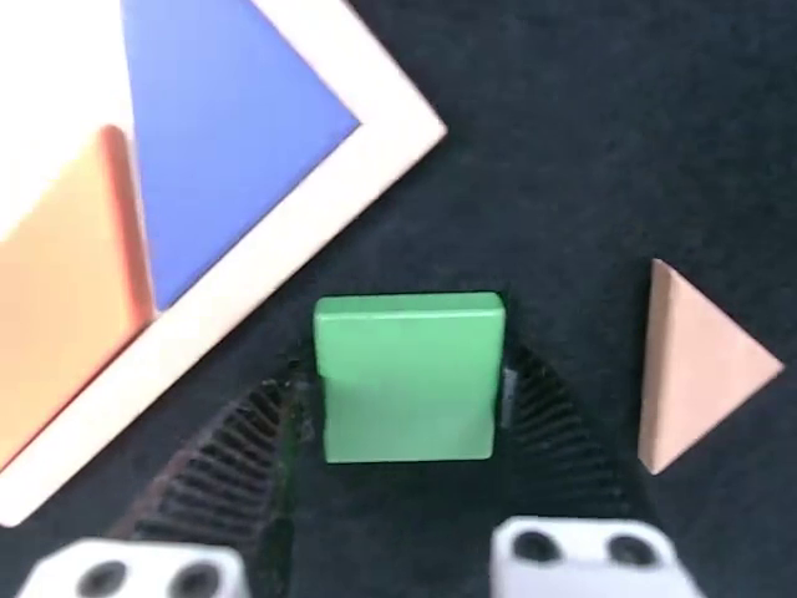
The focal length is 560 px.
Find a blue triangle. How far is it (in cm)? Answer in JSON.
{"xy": [237, 118], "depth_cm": 11.6}
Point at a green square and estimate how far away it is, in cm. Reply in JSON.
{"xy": [407, 361], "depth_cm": 12.6}
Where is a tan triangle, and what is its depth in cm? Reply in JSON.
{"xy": [706, 366], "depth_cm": 13.5}
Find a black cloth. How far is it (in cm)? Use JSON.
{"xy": [624, 136], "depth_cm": 12.1}
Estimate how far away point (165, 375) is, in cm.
13.4
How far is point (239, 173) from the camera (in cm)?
11.9
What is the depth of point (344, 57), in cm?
11.0
